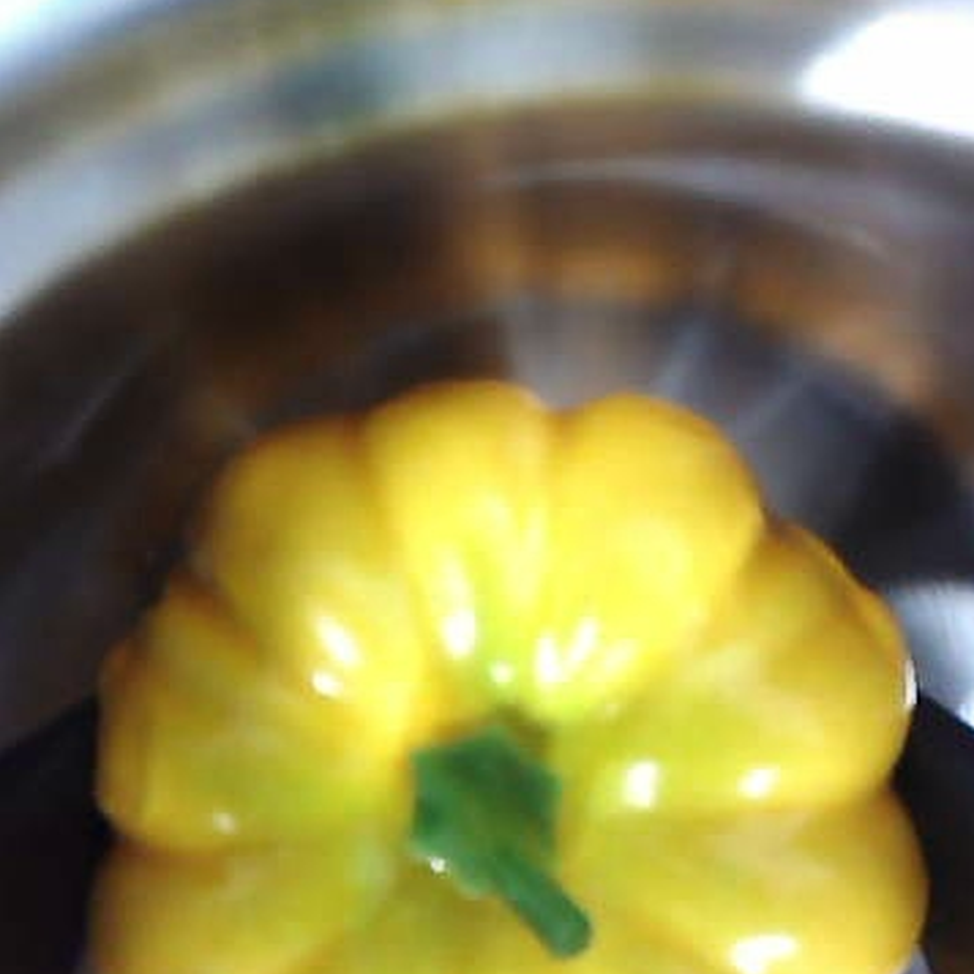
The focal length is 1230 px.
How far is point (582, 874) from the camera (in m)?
0.092
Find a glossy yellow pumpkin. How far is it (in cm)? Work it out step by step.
Pixel: (506, 729)
Opposite edges: (102, 739), (901, 739)
Size in the image = 901 - 102 = 799 px
Real size ≈ 6.4 cm
Depth = focal length × real size / size in the image = 1230 × 6.4 / 799 = 9.9 cm
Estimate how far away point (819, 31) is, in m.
0.123
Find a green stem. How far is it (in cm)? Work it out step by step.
Pixel: (500, 828)
Opposite edges: (421, 858), (554, 828)
Size in the image = √((554 - 421)² + (858 - 828)²) = 136 px
Real size ≈ 1.0 cm
Depth = focal length × real size / size in the image = 1230 × 1.0 / 136 = 9.0 cm
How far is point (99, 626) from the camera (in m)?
0.131
